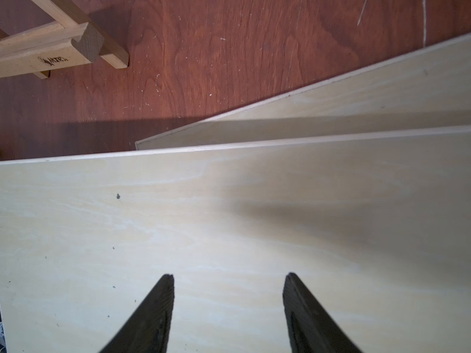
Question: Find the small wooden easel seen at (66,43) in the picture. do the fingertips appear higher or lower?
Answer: lower

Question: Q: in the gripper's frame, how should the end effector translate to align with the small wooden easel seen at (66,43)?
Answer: 13.6 centimeters left, 10.4 centimeters up

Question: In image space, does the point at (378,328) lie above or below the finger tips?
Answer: below

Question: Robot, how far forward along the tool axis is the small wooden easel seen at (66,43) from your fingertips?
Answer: ~12.6 centimeters

